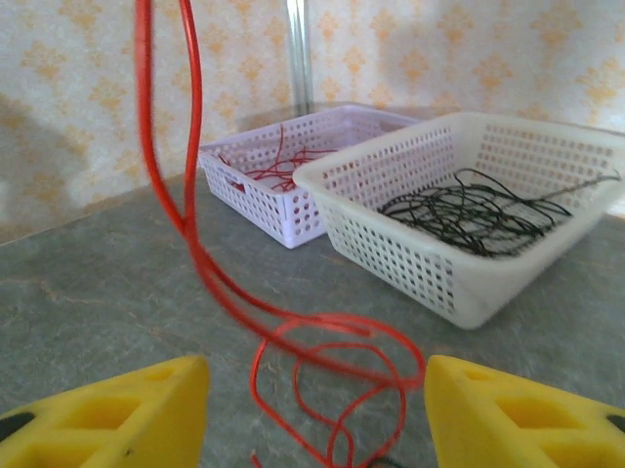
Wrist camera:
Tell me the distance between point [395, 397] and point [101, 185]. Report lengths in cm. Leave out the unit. 63
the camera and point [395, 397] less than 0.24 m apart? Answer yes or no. No.
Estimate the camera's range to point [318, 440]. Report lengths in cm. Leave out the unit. 27
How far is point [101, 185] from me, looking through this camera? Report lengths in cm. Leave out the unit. 68
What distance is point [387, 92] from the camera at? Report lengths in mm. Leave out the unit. 718
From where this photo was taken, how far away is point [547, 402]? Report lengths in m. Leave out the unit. 0.07
